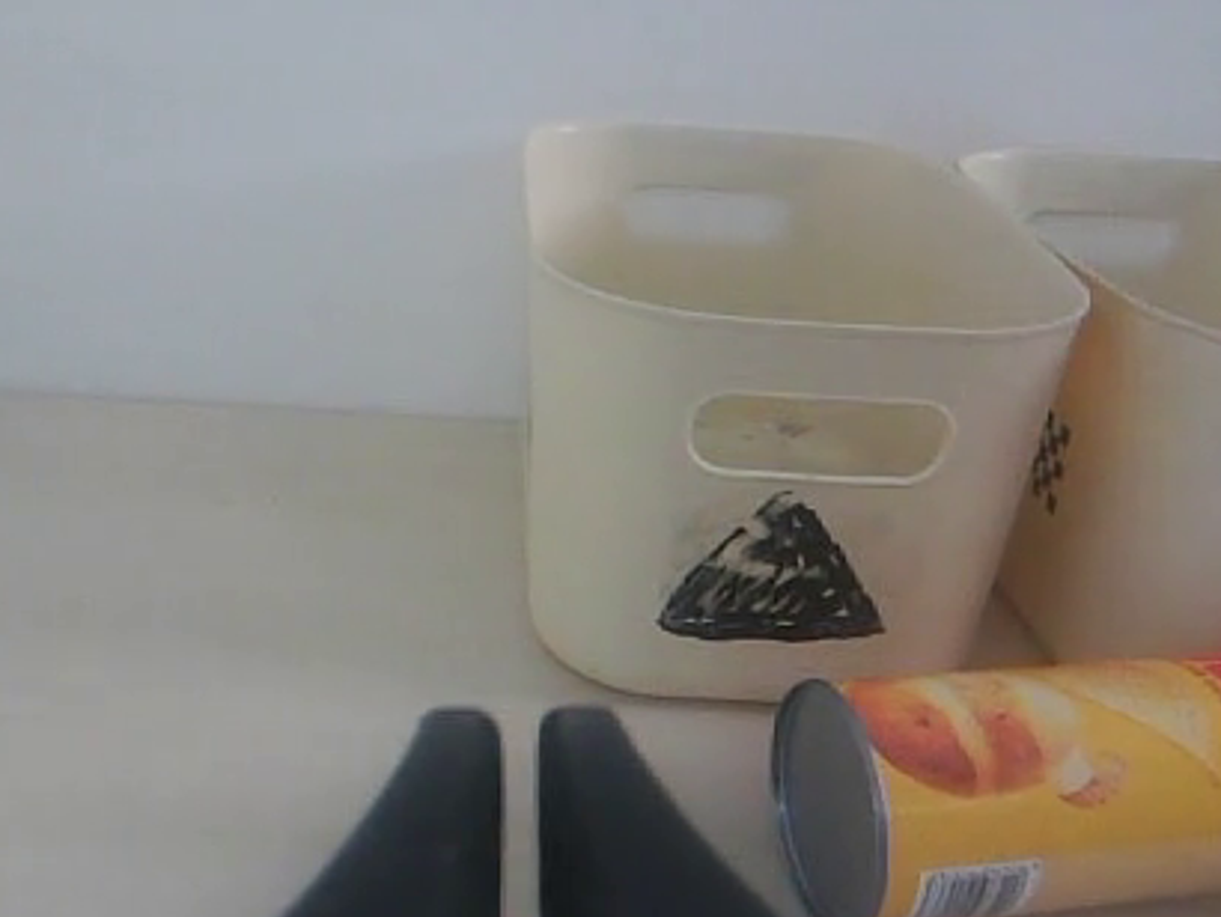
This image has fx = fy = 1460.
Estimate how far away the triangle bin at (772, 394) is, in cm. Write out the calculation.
Actual size ≈ 16.1 cm
Opposite edges: (528, 412), (1043, 412)
Apparent size = 1043 − 528 = 515 px
Depth = focal length × actual size ÷ apparent size = 1460 × 16.1 ÷ 515 = 45.6 cm
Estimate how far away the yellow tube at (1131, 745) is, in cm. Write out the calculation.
Actual size ≈ 6.5 cm
Opposite edges: (1124, 661), (1145, 898)
Apparent size = √((1145 − 1124)² + (898 − 661)²) = 238 px
Depth = focal length × actual size ÷ apparent size = 1460 × 6.5 ÷ 238 = 39.9 cm
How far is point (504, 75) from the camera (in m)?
0.627
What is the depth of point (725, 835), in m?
0.437
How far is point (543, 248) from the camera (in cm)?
46.8
